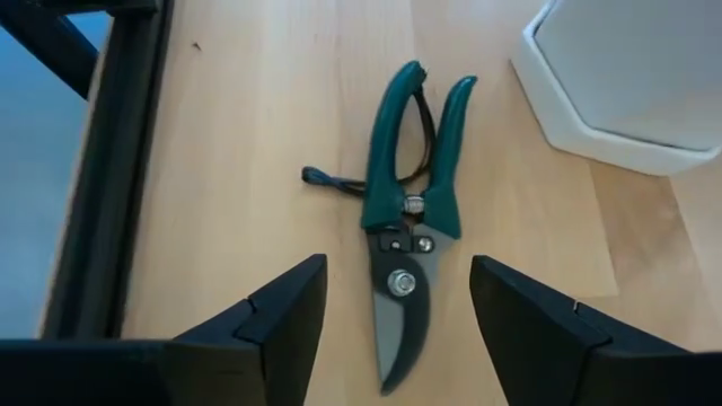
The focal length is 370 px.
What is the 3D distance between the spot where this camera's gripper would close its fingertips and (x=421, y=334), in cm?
7.0

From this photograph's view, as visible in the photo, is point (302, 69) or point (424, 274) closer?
point (424, 274)

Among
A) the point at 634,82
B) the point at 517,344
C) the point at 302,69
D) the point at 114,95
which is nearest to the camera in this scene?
the point at 517,344

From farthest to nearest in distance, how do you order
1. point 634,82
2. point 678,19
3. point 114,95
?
point 114,95, point 634,82, point 678,19

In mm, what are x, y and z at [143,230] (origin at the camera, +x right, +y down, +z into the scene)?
(-108, 12, 177)

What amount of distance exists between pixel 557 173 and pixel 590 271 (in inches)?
2.17

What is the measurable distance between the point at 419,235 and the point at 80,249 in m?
0.151

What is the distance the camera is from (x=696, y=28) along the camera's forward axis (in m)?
0.129

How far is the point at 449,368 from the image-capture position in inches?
6.60

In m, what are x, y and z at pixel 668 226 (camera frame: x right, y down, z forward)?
(0.166, 0.011, 0.197)

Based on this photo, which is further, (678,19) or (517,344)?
(678,19)

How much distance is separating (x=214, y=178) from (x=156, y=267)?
5.1 centimetres

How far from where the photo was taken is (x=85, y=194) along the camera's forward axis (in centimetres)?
16.4

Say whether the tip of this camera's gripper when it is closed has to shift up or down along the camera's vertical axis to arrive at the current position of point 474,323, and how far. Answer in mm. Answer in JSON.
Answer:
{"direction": "down", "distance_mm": 37}

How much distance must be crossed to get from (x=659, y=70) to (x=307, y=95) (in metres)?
0.164

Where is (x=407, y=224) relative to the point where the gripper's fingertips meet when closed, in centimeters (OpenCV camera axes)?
(1.1, -1.0, 6.7)

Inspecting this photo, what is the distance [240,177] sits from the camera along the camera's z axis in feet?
0.621

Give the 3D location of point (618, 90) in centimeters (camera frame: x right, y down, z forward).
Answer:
(11.6, -5.3, 16.5)

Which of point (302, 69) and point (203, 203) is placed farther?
point (302, 69)

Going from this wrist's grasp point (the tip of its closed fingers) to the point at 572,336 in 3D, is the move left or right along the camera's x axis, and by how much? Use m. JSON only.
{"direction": "right", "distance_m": 0.025}

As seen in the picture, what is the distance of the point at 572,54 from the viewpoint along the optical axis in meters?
0.179

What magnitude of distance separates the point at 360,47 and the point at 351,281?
5.49 inches

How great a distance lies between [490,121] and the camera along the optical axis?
21.1 cm

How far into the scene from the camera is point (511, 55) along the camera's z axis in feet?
0.730

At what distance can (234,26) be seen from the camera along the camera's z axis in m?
0.219

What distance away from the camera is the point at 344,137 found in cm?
20.1

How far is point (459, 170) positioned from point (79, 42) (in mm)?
228
